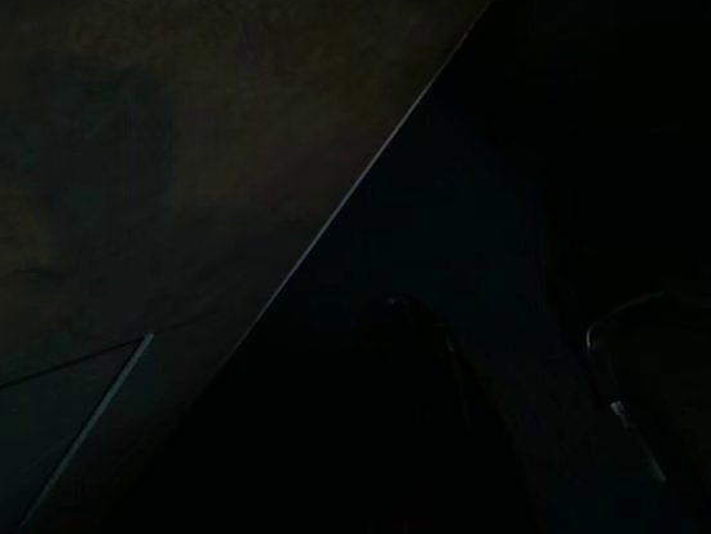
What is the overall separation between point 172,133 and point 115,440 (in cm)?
36.7

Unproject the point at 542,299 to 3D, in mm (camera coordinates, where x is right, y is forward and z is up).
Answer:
(216, 608, -37)

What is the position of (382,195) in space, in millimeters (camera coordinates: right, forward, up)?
(31, 628, 86)

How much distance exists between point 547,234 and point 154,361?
0.44 m

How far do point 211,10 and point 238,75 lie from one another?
4.6 centimetres

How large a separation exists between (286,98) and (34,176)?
0.15 meters

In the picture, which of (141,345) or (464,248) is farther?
(464,248)

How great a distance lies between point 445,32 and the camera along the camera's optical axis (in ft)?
1.60

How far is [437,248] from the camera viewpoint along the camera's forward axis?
24.62 inches

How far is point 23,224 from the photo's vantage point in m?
0.19

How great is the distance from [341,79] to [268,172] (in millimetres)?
79

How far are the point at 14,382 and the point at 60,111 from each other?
161 millimetres

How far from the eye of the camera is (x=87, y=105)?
0.18 m

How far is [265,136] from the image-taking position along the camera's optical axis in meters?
0.31

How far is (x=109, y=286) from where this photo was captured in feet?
0.90

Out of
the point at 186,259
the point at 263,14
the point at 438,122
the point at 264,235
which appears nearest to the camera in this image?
the point at 263,14

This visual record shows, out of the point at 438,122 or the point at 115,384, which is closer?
the point at 115,384

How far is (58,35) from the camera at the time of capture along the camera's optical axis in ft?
0.49

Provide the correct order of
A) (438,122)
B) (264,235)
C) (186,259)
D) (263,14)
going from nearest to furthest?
(263,14)
(186,259)
(264,235)
(438,122)

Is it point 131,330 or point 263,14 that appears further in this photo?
point 131,330

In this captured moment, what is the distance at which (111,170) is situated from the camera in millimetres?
210

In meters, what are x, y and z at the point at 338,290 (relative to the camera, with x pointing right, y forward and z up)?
(-0.022, 0.648, -0.028)

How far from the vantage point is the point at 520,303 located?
61.2 cm
